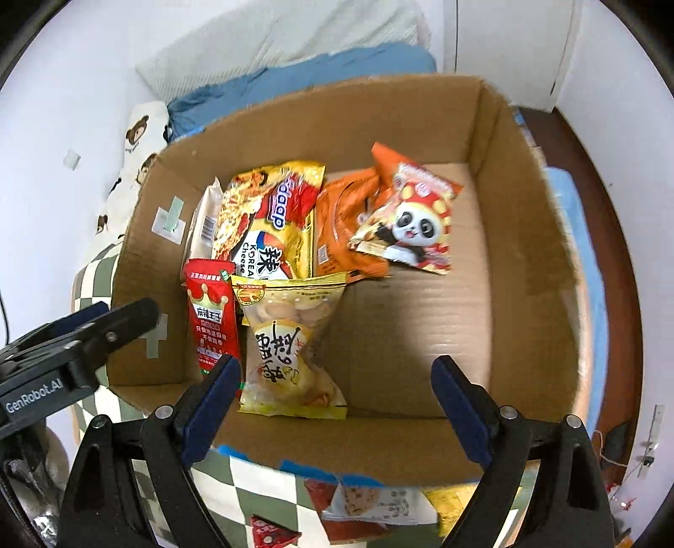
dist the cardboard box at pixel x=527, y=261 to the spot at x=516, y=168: 5.8 cm.
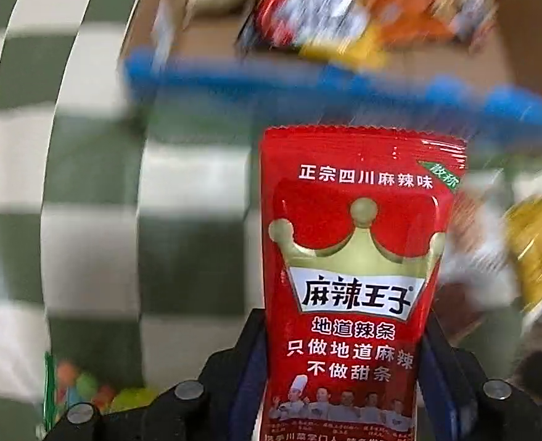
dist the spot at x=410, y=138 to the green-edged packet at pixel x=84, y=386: 25.9 cm.
